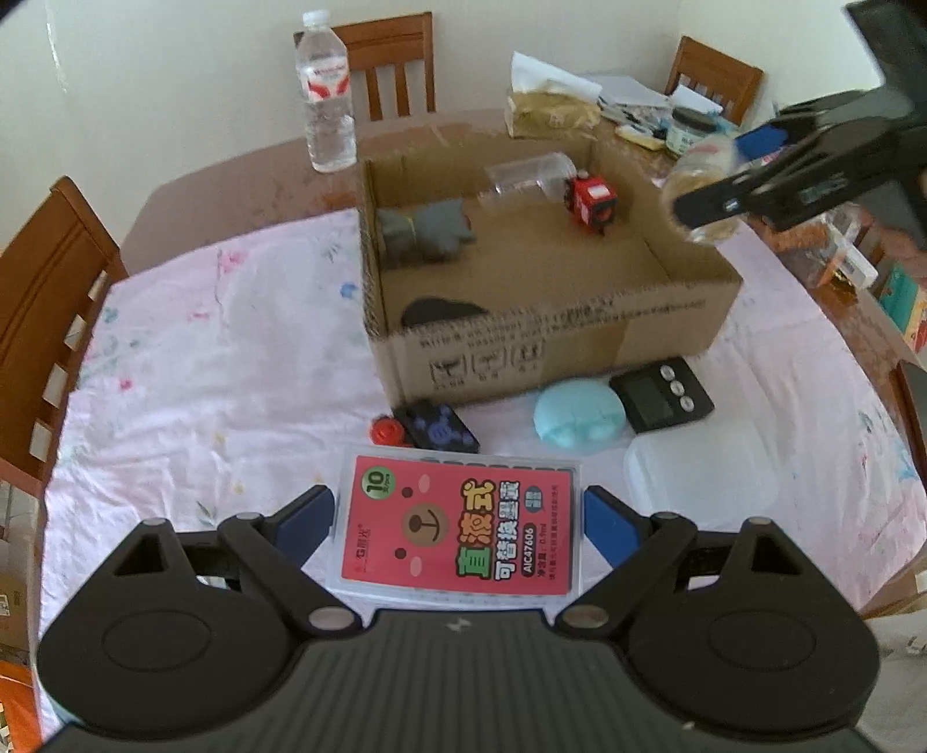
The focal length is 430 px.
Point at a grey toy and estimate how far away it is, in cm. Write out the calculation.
Pixel: (435, 233)
Edges: (383, 239), (470, 227)
Apparent span = √((470 − 383)² + (239 − 227)²) = 88 px
Physical span ≈ 6.8 cm
Distance from the camera = focal length × physical span ÷ apparent span = 430 × 6.8 ÷ 88 = 33.2 cm
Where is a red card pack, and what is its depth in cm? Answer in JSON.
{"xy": [487, 526], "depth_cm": 13.8}
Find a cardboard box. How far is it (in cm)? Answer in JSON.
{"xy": [545, 262], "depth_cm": 35.1}
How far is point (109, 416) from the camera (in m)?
0.276
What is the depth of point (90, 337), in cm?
33.6
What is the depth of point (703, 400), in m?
0.273
